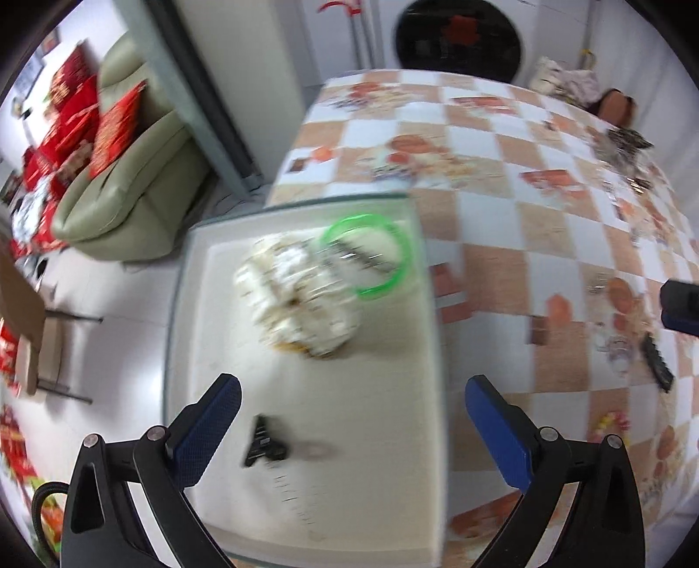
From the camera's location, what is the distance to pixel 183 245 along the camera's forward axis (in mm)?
1012

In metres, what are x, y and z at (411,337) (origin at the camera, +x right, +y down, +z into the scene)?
(0.044, 0.029, 0.197)

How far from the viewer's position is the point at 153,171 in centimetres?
58.3

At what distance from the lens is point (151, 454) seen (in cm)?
5.2

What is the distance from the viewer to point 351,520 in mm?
149

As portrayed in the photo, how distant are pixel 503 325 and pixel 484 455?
0.341 feet

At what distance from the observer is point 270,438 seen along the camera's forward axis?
0.552ft

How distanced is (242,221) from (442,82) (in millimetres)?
403

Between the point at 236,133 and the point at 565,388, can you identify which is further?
the point at 236,133

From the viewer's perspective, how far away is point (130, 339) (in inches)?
35.06

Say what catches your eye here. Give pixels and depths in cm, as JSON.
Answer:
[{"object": "tray", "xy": [430, 332], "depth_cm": 17.4}]

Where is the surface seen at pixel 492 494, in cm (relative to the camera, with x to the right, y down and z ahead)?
(10.7, 15.0, 14.5)

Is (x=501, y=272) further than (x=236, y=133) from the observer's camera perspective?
No

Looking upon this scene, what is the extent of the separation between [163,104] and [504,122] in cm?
117.5

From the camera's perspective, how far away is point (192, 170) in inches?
32.17

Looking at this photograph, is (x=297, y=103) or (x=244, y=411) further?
(x=297, y=103)

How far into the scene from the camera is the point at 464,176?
25.2cm

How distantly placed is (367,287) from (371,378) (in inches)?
2.79
